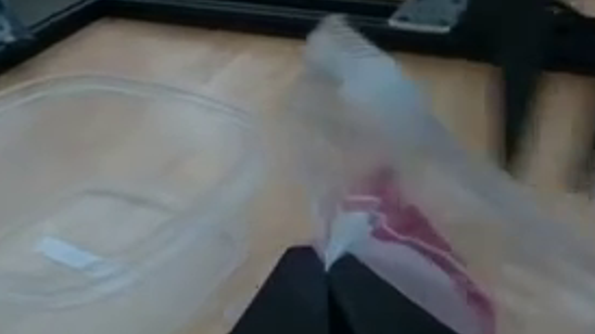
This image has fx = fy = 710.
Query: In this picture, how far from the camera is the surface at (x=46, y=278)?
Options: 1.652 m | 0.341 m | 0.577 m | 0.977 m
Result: 0.341 m
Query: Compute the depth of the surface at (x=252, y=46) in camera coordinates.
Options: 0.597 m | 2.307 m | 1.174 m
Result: 0.597 m
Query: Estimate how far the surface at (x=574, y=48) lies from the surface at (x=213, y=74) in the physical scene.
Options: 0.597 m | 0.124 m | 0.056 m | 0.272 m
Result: 0.272 m
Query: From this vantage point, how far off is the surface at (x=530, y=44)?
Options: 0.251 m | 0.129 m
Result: 0.129 m
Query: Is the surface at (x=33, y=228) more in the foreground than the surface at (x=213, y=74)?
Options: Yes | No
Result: Yes
